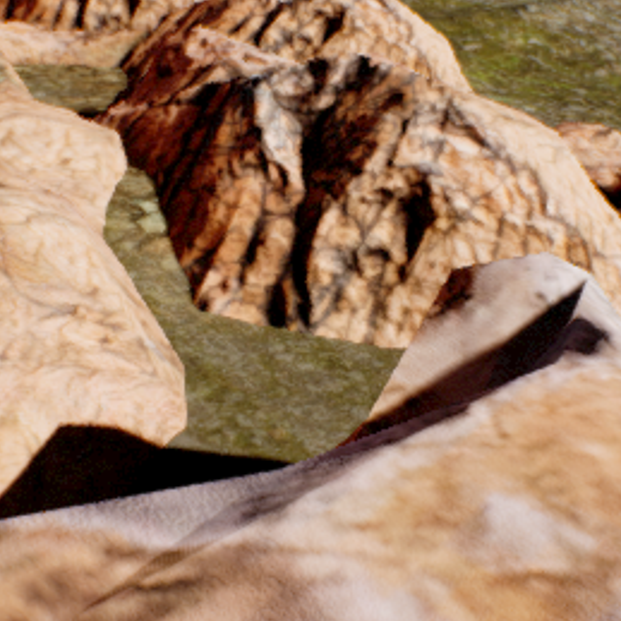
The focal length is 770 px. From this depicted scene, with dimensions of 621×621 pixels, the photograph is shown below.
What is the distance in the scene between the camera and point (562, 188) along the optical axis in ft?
65.2

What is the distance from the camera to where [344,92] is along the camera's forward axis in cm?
2192

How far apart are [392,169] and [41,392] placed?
10.3 m

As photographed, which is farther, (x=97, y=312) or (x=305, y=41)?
(x=305, y=41)

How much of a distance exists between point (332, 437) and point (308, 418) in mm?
771

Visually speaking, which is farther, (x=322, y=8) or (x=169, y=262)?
(x=322, y=8)

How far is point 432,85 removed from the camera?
803 inches

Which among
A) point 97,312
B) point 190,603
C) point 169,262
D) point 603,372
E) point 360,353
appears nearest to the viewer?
point 190,603

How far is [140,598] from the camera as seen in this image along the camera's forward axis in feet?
11.6

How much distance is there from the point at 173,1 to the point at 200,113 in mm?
24028

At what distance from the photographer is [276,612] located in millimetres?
3524

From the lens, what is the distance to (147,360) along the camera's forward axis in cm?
1515

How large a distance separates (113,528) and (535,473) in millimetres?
2509

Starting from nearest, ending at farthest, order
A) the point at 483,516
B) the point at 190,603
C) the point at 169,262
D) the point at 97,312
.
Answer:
the point at 190,603 < the point at 483,516 < the point at 97,312 < the point at 169,262

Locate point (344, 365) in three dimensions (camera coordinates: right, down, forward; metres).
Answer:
(0.80, 1.24, 17.66)

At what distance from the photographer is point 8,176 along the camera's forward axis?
57.6 feet

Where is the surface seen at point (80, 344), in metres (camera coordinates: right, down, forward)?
(-4.25, 0.60, 14.35)

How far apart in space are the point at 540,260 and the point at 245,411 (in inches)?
320

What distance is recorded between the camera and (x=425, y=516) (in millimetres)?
4255

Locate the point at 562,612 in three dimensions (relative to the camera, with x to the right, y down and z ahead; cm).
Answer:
(120, 142, 365)

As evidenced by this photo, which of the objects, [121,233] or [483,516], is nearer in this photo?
[483,516]

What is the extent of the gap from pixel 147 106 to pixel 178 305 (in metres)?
8.80

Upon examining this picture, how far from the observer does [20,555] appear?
3.59 metres
